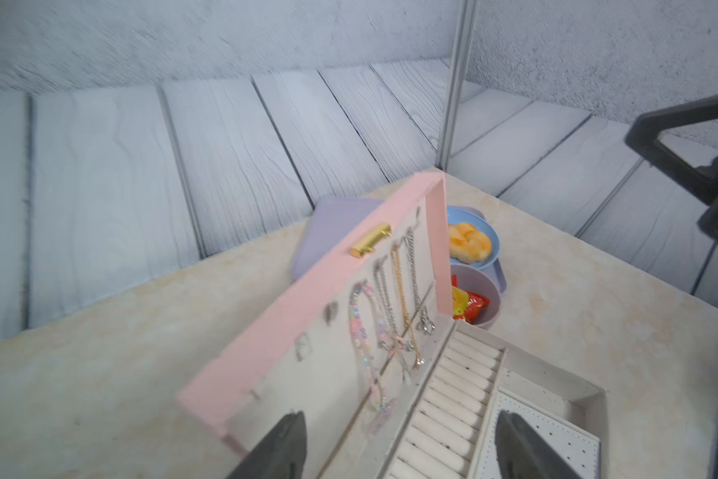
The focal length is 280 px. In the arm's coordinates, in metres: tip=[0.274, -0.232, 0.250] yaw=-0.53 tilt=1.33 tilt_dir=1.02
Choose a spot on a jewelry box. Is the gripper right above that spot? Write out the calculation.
Jewelry box: at (321, 339)
Where the gripper would land: below the picture
Error right in the picture ≈ -0.040 m
Error up in the picture ≈ 0.061 m
Picture right, in the arm's axes = (cos(yaw), sin(yaw)) = (cos(-0.53), sin(-0.53)) = (0.863, -0.506)
Picture up, in the arm's axes = (-sin(yaw), cos(yaw)) = (0.506, 0.863)
Move = error right · picture right + error up · picture up = -0.040 · (0.863, -0.506) + 0.061 · (0.506, 0.863) = (-0.004, 0.073) m
New position = tip + move = (0.274, -0.232) + (-0.004, 0.073) = (0.270, -0.159) m
Length of the move = √((-0.004)² + 0.073²) = 0.073 m
Lined up (within 0.02 m)? 0.073 ≥ 0.02, so no
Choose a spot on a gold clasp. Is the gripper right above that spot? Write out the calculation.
Gold clasp: at (365, 245)
Where the gripper would land: below the picture
Error right in the picture ≈ -0.015 m
Error up in the picture ≈ 0.093 m
Picture right, in the arm's axes = (cos(yaw), sin(yaw)) = (cos(-0.53), sin(-0.53)) = (0.863, -0.506)
Picture up, in the arm's axes = (-sin(yaw), cos(yaw)) = (0.506, 0.863)
Move = error right · picture right + error up · picture up = -0.015 · (0.863, -0.506) + 0.093 · (0.506, 0.863) = (0.034, 0.088) m
New position = tip + move = (0.274, -0.232) + (0.034, 0.088) = (0.308, -0.144) m
Length of the move = √(0.034² + 0.088²) = 0.094 m
Lined up (within 0.02 m)? 0.094 ≥ 0.02, so no
